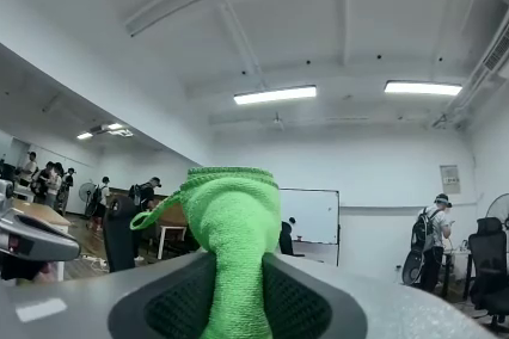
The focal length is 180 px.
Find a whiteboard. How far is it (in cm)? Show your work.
Pixel: (313, 209)
Edges: (307, 242), (310, 190)
Size in the image = sqrt((310 - 307)^2 + (242 - 190)^2) = 52 px
Physical size ≈ 86.5 cm
Distance from the camera = focal length * physical size / size in the image = 180 * 86.5 / 52 = 299.4 cm
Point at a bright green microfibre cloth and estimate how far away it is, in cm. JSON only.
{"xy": [231, 207], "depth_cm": 10.5}
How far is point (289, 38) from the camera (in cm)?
211.2
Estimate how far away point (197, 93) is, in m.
3.233
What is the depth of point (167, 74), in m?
2.823
